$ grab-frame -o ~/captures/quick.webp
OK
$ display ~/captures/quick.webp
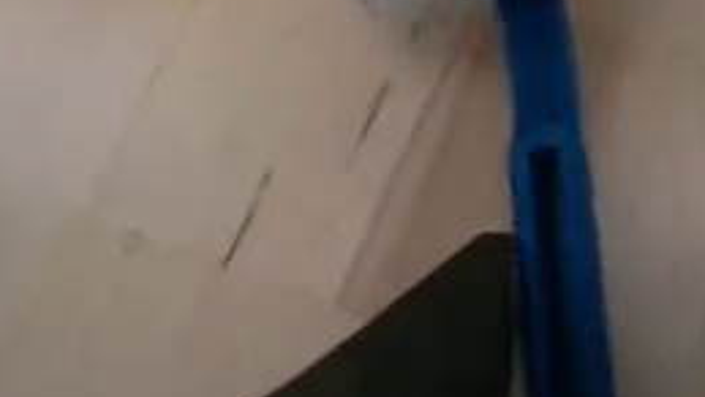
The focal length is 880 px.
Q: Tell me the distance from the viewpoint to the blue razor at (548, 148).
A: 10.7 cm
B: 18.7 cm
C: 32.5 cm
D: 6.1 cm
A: A
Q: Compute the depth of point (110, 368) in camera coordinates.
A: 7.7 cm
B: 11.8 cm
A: B
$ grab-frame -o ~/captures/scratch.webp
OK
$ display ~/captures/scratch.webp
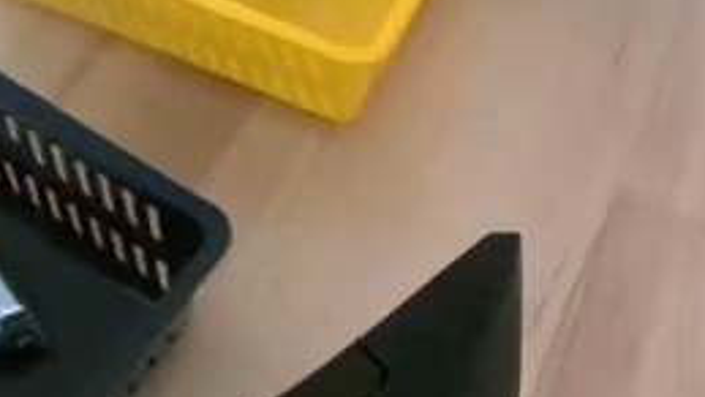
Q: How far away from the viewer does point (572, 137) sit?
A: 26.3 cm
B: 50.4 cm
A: A
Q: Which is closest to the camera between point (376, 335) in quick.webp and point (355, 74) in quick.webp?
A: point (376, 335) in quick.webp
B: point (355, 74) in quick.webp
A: A
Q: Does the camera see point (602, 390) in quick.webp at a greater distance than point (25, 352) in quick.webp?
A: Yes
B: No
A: B
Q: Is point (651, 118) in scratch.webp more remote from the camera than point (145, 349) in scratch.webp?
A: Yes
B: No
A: A
